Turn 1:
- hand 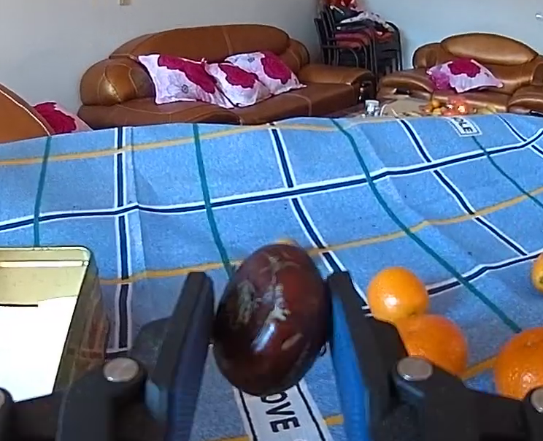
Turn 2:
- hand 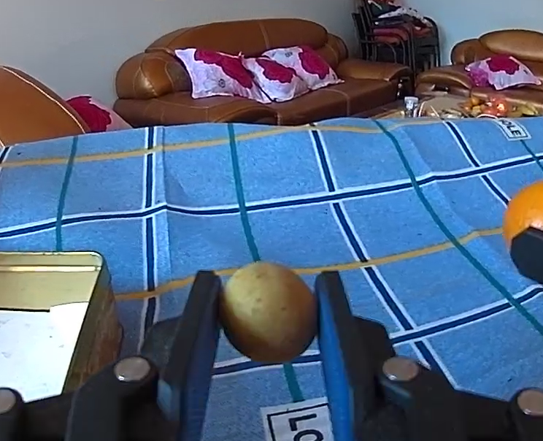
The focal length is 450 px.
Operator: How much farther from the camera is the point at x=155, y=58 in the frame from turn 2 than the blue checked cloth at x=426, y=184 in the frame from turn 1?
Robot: 201.5 centimeters.
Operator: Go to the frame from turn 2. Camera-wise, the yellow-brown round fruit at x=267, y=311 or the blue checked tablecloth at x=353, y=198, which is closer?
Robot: The yellow-brown round fruit.
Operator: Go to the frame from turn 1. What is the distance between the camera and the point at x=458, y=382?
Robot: 7.6 centimeters.
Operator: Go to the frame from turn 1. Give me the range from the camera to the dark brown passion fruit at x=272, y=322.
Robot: 10.3 centimeters.
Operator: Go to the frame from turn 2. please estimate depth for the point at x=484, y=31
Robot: 353.2 centimeters.
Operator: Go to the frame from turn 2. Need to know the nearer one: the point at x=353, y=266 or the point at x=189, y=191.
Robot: The point at x=353, y=266.
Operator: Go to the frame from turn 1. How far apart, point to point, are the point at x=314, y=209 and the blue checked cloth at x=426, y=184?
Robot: 12.1 centimeters.
